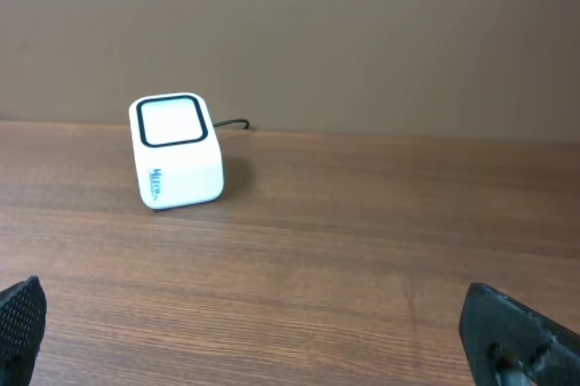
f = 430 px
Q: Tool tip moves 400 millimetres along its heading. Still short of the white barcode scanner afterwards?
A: No
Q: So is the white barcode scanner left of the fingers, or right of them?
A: Left, I think.
